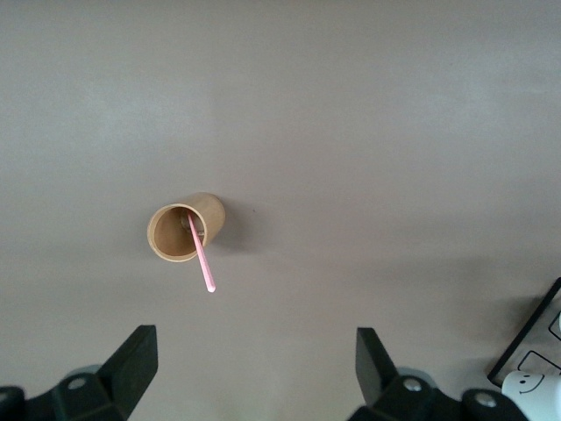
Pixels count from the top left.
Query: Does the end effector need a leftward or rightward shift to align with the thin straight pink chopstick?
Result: In the photo, the thin straight pink chopstick is found to the left of the gripper.
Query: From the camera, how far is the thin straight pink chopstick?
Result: From where the picture was taken, the thin straight pink chopstick is about 16 inches away.
